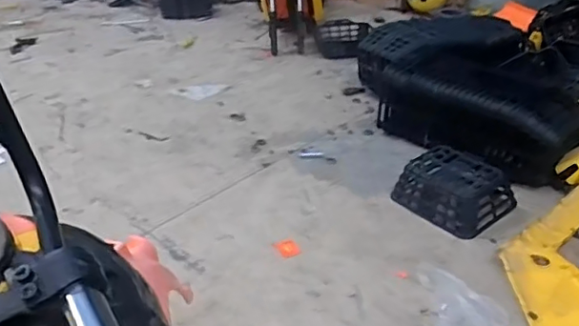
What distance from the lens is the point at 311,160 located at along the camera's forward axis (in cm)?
194.7

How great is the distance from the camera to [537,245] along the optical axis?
144.2cm

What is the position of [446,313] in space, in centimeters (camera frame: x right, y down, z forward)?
(36.8, 35.1, 127.2)

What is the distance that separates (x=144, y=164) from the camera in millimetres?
1882

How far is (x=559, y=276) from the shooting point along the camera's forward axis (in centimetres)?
130.9

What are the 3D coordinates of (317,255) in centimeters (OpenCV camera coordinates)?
(7.6, 24.8, 149.4)

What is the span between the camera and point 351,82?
8.468 ft

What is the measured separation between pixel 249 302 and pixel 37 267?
1.047m

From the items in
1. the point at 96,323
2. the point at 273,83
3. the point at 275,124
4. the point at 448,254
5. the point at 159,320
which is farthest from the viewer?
the point at 273,83

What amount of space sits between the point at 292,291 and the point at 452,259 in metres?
0.427

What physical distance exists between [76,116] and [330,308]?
1.399 m

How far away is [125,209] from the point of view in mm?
1674

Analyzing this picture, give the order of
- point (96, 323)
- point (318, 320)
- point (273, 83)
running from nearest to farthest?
point (96, 323)
point (318, 320)
point (273, 83)

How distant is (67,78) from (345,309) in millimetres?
1838

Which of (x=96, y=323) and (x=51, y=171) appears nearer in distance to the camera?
(x=96, y=323)

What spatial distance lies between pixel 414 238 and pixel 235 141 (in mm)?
809

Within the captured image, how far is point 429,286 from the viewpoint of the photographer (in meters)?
1.344

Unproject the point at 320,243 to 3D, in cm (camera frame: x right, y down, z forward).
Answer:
(8.6, 22.1, 153.3)

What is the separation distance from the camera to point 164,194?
67.50 inches

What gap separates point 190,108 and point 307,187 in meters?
0.809

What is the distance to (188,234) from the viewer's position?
1572 mm

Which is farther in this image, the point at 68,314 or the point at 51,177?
the point at 51,177

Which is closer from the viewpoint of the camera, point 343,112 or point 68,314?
point 68,314
